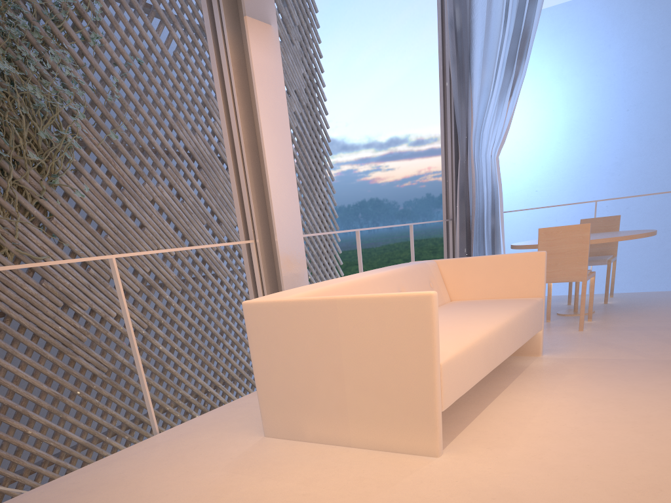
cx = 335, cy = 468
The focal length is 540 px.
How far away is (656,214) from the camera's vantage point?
768cm

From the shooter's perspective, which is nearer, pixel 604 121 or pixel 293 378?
pixel 293 378

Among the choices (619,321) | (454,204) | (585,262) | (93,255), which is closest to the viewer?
(585,262)

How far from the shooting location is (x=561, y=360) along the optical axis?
183 centimetres

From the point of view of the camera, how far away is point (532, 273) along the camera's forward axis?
182 centimetres

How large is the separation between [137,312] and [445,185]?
6.50 feet

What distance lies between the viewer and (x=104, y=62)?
293cm

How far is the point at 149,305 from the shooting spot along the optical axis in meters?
3.34

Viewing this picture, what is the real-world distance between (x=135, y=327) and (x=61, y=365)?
577 millimetres

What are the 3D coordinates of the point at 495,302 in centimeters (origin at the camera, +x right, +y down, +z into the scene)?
(52, -54, 175)

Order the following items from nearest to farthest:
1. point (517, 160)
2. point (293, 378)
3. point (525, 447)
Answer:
point (525, 447) → point (293, 378) → point (517, 160)

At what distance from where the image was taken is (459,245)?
3.15 meters

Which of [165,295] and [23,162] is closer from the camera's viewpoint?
[23,162]

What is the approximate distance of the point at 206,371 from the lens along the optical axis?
3865mm

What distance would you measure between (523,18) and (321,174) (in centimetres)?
271

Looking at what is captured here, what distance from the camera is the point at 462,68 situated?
280 cm

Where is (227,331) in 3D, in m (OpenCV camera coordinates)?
(-0.81, -1.02, 4.04)

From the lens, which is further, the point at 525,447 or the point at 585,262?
the point at 585,262

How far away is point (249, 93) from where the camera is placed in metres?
1.68

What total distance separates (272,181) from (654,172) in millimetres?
8100

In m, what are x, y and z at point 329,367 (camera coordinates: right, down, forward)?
(-0.01, -0.23, 1.24)

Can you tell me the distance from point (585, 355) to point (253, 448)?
122 centimetres

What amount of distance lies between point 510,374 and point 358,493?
0.92 metres
